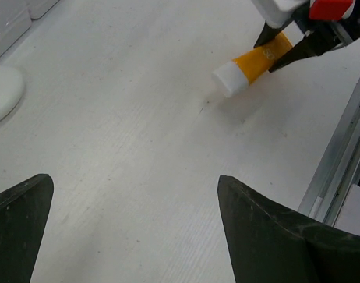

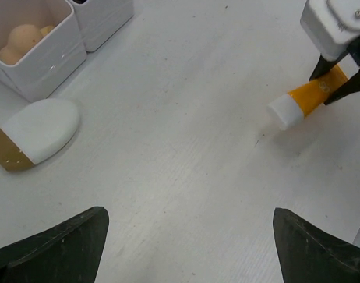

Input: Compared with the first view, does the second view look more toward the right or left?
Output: left
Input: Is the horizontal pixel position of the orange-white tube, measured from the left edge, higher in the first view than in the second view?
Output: no
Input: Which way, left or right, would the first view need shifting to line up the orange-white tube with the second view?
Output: right
